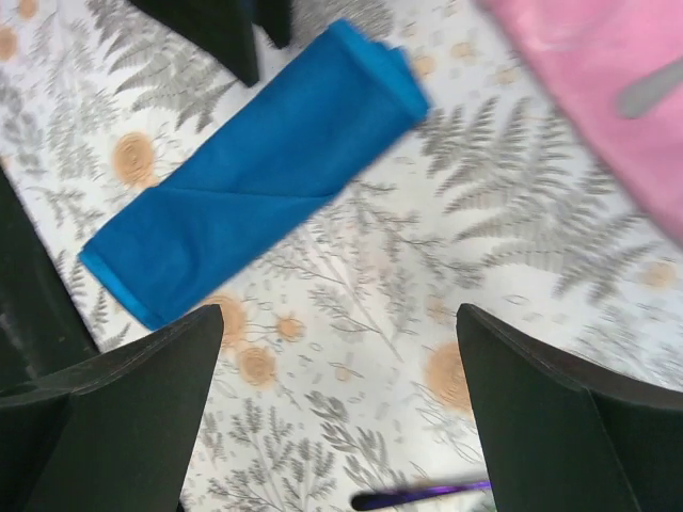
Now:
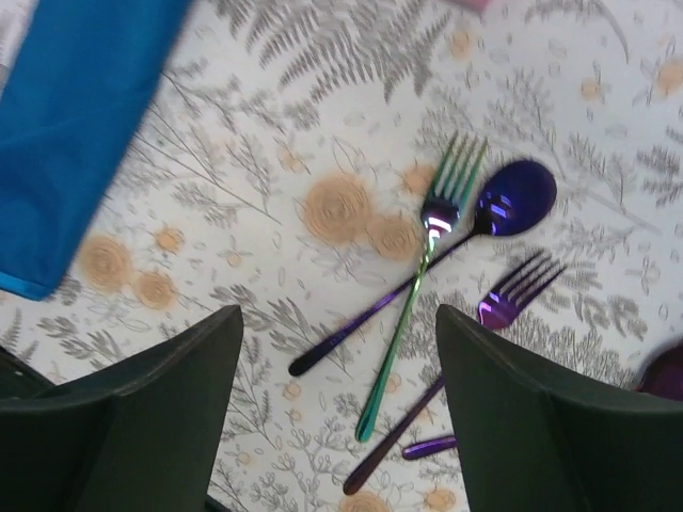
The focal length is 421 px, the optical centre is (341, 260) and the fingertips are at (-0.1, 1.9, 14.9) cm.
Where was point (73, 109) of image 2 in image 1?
[257, 186]
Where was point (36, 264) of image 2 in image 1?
[166, 301]
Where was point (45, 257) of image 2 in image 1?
[174, 298]
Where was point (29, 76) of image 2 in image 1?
[232, 142]
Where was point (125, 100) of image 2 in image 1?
[305, 199]
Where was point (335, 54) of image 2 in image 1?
[524, 233]
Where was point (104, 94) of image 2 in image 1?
[290, 186]
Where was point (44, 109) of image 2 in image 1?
[232, 175]
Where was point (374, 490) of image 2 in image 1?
out of view
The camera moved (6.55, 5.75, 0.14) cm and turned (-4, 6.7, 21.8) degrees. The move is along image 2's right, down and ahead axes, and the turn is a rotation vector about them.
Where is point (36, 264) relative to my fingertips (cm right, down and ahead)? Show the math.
In image 1: (166, 301)
Lens distortion: small
Corrected for the turn = (166, 301) rotated by (4, -6.7, -21.8) degrees = (132, 348)
Disparity in x = 132 − 36 = 96 px
Pixels from centre = 132 − 341 = -209 px
Depth = (focal length × move right − pixels from centre × move ahead) / disparity = (421 × 6.55 − (-209) × 0.14) / 96 = (2757.55 − (-29.26)) / 96 = 2786.81 / 96 = 29.0 cm
Right of the camera ≈ -21.3 cm
Down from the camera ≈ 0.2 cm
From the fingertips = (right, down, depth) − fingertips = (-21.3, 0.2, 29.0) − (-0.1, 1.9, 14.9) = (-21.2, -1.7, 14.1) cm
Between the fingers? no
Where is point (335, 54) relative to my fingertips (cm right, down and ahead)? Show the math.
In image 1: (524, 233)
Lens distortion: small
Corrected for the turn = (524, 233) rotated by (4, -6.7, -21.8) degrees = (443, 150)
Disparity in x = 443 − 335 = 108 px
Pixels from centre = 443 − 341 = 102 px
Depth = (focal length × move right − pixels from centre × move ahead) / disparity = (421 × 6.55 − 102 × 0.14) / 108 = (2757.55 − 14.28) / 108 = 2743.27 / 108 = 25.4 cm
Right of the camera = (x − centre x) × depth / focal length = (335 − 341) × 25.4 / 421 = -0.4 cm
Down from the camera = (y − centre y) × depth / focal length = (54 − 260) × 25.4 / 421 = -12.4 cm
From the fingertips = (right, down, depth) − fingertips = (-0.4, -12.4, 25.4) − (-0.1, 1.9, 14.9) = (-0.3, -14.3, 10.5) cm
Between the fingers? no
